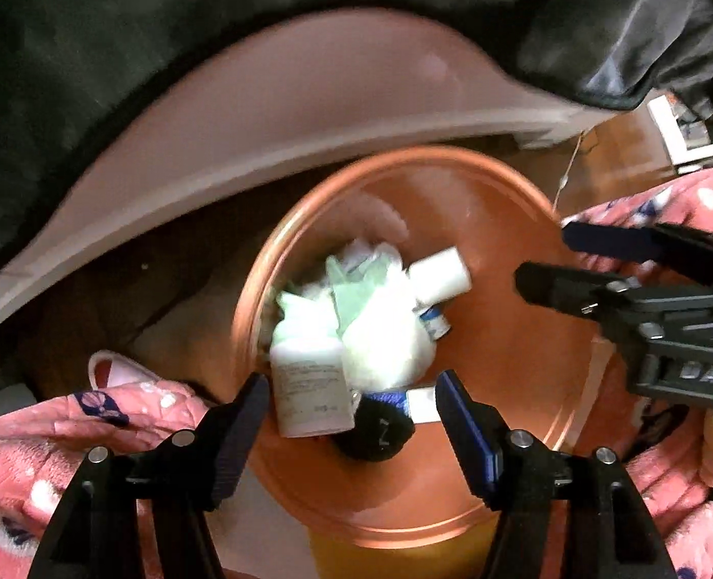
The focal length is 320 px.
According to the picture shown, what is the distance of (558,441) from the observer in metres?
0.173

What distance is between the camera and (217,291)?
0.370 meters

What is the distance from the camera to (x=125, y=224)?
21.7 centimetres

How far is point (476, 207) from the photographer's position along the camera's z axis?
0.204 meters

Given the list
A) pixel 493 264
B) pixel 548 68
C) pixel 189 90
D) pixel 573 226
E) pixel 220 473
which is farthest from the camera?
pixel 493 264

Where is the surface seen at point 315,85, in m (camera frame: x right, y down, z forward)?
(-0.025, -0.129, 0.166)

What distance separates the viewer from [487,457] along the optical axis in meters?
0.069

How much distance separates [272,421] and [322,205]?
0.122 meters

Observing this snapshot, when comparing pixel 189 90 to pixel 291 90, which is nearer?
pixel 189 90

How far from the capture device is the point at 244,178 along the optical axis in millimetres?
254

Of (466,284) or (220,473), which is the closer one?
(220,473)

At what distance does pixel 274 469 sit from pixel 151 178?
211mm

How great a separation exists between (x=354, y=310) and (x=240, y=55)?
17.4 cm

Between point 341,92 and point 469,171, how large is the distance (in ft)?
0.344

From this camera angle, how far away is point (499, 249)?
23.5 cm

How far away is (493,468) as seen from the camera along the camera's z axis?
0.220ft

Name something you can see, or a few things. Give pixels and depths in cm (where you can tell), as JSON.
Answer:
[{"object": "black cap", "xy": [377, 434], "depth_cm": 22.0}, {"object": "white bottle", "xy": [441, 278], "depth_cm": 26.2}, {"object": "pink flowered blanket", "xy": [45, 454]}, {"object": "orange waste bin", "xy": [496, 369], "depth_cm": 26.5}, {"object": "green cap", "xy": [307, 316], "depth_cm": 19.9}]

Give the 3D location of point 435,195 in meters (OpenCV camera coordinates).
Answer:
(0.053, -0.062, 0.198)
